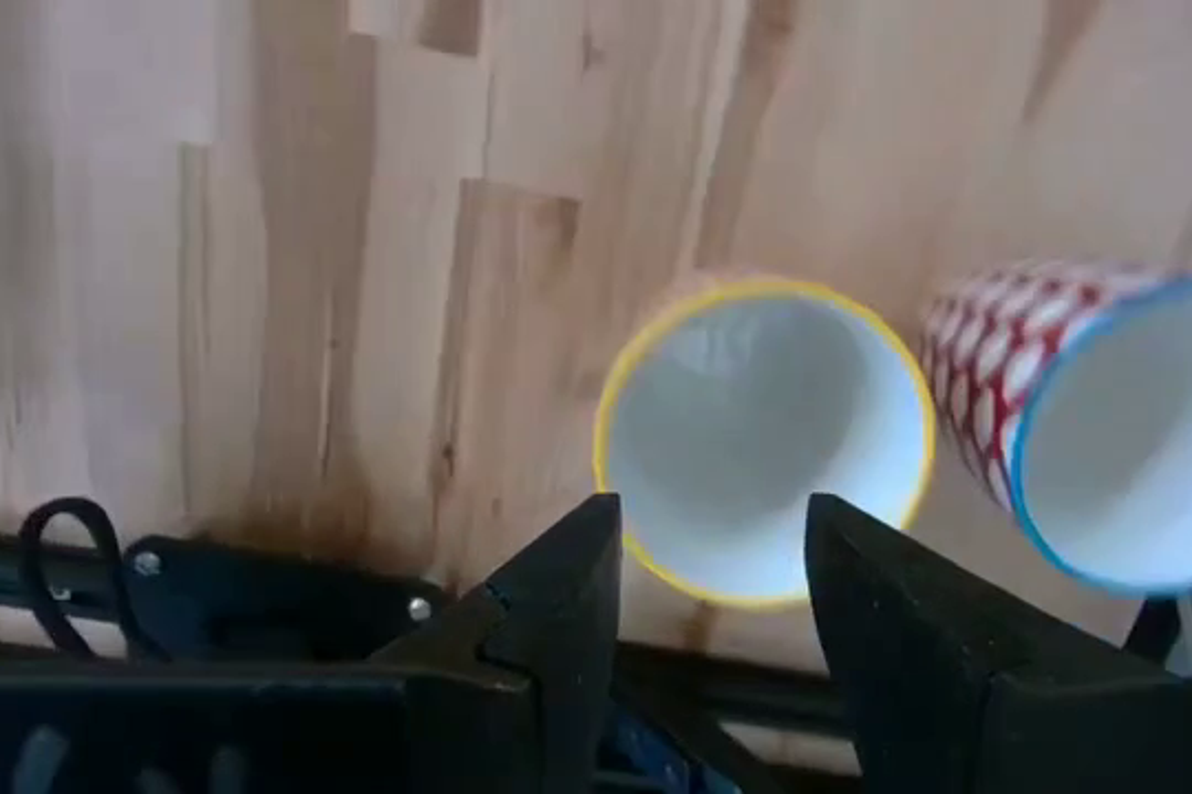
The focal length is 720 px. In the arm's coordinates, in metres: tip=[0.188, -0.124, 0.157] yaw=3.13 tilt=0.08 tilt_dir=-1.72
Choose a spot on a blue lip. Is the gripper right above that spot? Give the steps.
Blue lip: at (1186, 287)
Where the gripper would land: (681, 336)
Gap right in the image ≈ 0.113 m
Gap up in the image ≈ 0.029 m
Image right, in the arm's axes = (cos(yaw), sin(yaw)) = (cos(3.13), sin(3.13)) = (-1.000, 0.012)
Image up, in the arm's axes = (-sin(yaw), cos(yaw)) = (-0.012, -1.000)
Move = gap right × image right + gap up × image up = 0.113 × (-1.000, 0.012) + 0.029 × (-0.012, -1.000) = (-0.113, -0.028) m
New position = tip + move = (0.188, -0.124) + (-0.113, -0.028) = (0.075, -0.152) m
Distance to move = √((-0.113)² + (-0.028)²) = 0.116 m
Lined up (within 0.02 m)? 0.116 ≥ 0.02, so no
